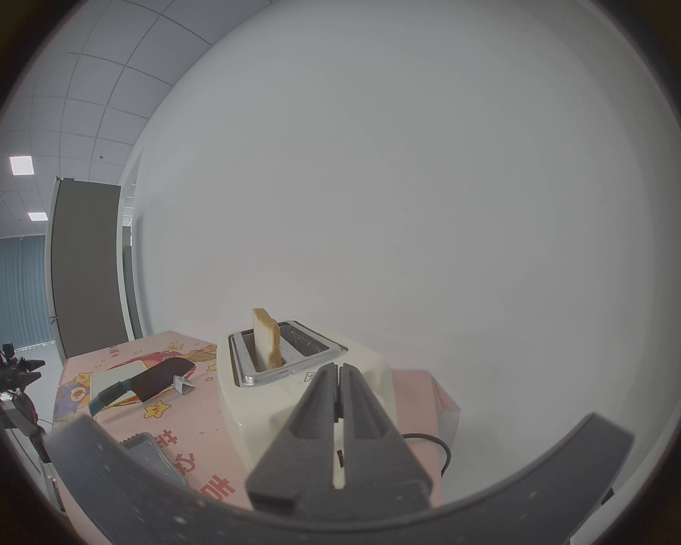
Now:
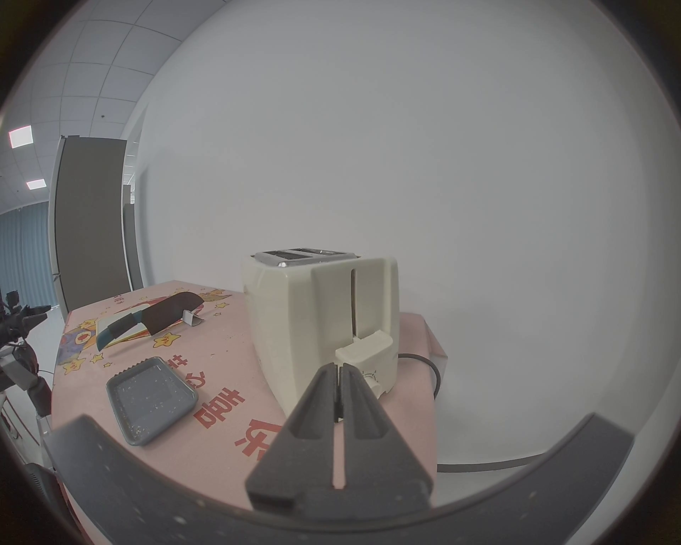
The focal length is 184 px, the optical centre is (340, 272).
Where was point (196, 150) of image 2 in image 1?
[185, 201]
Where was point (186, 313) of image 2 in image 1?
[176, 379]
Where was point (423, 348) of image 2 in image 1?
[430, 415]
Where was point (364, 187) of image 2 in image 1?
[352, 239]
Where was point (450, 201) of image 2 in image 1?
[449, 244]
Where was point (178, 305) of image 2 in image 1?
[168, 371]
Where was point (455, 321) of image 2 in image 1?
[466, 372]
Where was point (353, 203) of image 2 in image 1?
[342, 256]
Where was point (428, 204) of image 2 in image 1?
[425, 250]
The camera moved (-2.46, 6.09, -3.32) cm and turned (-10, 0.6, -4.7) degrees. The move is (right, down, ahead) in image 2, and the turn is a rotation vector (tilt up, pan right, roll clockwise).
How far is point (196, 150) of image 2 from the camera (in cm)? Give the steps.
Same point in image 1: (185, 201)
Lens distortion: too large to triangulate
Depth by eye ≈ 57.6 cm
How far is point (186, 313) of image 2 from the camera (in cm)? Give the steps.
Same point in image 1: (176, 379)
Lens distortion: too large to triangulate
Depth by eye ≈ 35.8 cm
